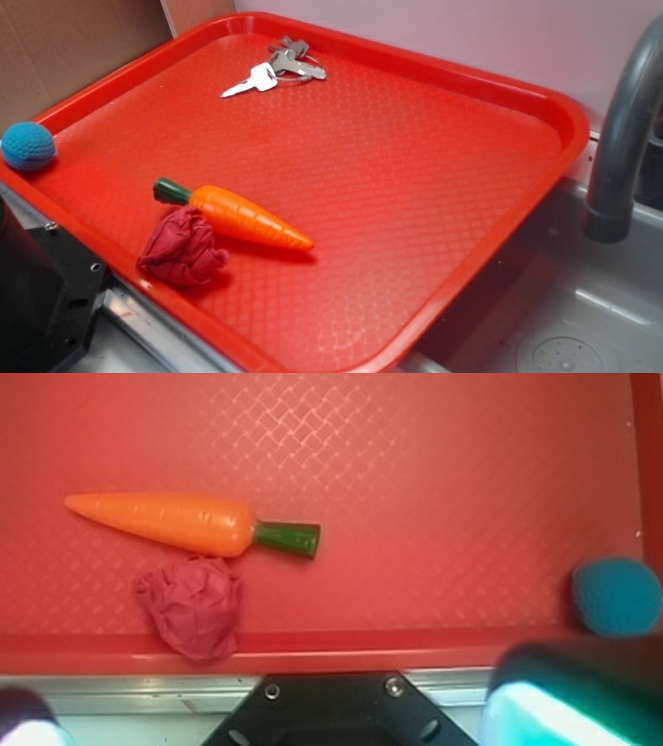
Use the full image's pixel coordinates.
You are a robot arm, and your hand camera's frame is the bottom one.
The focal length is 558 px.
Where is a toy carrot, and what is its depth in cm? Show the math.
Pixel: (187, 523)
Edge pixels: (64, 502), (318, 544)
Apparent size = √((318 − 64)² + (544 − 502)²) = 257 px
True size ≈ 12.7 cm
Distance = focal length × true size ÷ apparent size = 558 × 12.7 ÷ 257 = 27.6 cm
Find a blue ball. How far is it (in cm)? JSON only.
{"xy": [615, 594], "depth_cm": 26.1}
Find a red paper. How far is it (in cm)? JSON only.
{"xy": [187, 603], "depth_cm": 24.5}
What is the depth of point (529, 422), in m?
0.293
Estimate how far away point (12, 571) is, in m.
0.282
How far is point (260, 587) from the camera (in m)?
0.285
